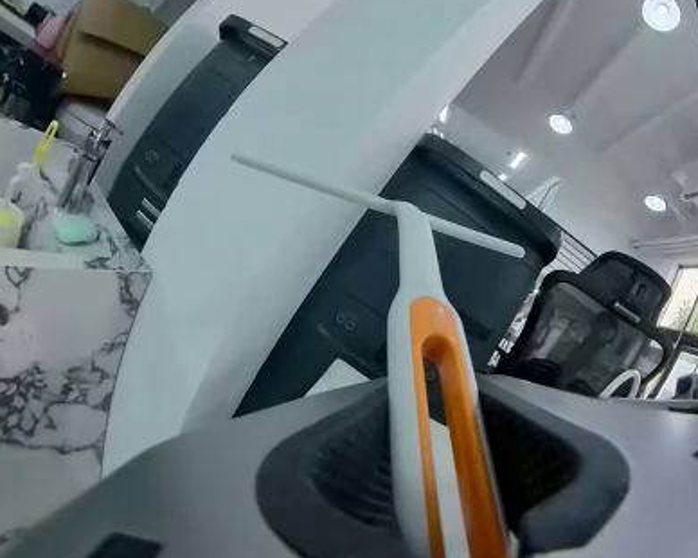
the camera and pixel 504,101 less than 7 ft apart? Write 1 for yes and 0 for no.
0
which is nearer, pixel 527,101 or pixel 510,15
pixel 510,15
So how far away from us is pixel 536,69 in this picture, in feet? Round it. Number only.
12
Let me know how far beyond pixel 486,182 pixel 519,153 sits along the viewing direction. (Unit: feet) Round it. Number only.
14
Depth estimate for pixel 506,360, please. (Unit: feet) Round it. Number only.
3
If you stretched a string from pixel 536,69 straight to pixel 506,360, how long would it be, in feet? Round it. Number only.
21
